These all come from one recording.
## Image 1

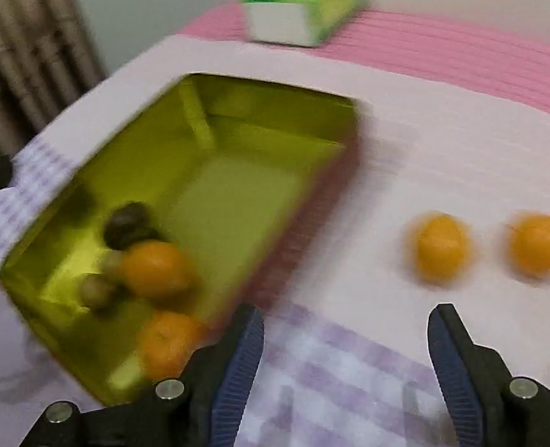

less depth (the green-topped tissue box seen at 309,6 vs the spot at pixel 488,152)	the spot at pixel 488,152
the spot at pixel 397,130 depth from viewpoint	290 millimeters
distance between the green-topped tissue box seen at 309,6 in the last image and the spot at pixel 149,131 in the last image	211 millimeters
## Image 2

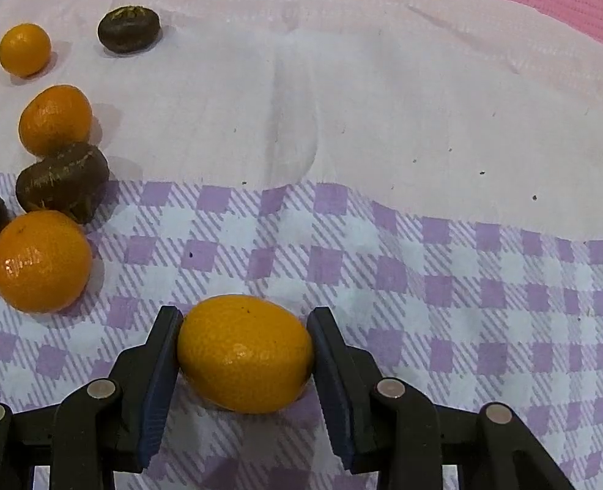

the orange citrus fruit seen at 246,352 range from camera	96 millimeters
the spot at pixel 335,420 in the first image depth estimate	173 millimeters
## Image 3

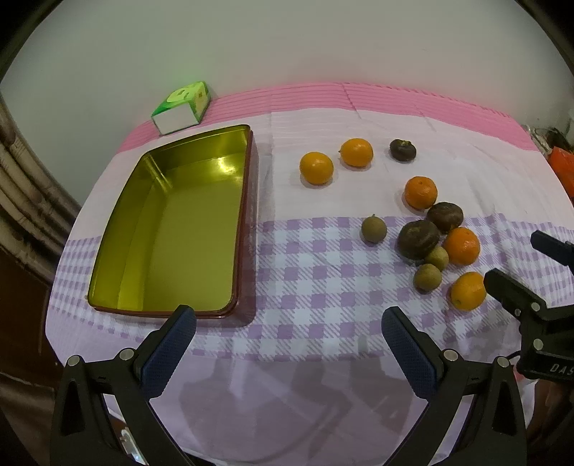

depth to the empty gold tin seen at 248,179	200 millimeters
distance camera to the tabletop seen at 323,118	321 millimeters
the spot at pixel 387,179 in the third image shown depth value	240 millimeters
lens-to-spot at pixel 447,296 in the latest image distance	164 millimeters
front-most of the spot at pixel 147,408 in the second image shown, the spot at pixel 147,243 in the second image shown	the spot at pixel 147,408 in the second image shown
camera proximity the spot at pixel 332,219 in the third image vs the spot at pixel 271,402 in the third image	the spot at pixel 271,402 in the third image
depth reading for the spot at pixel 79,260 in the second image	112 millimeters
